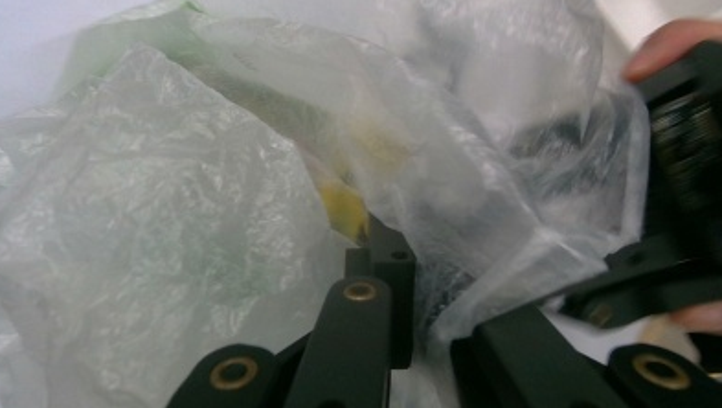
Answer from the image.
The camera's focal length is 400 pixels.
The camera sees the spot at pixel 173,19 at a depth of 21.6 cm.
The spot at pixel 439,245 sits 9.5 cm from the camera.
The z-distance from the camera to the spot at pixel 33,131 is 17.7 cm.
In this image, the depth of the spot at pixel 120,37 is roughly 20.1 cm.
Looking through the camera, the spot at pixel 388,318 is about 6.9 cm away.
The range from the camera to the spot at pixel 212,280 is 16.4 cm.
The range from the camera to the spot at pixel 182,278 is 16.5 cm.
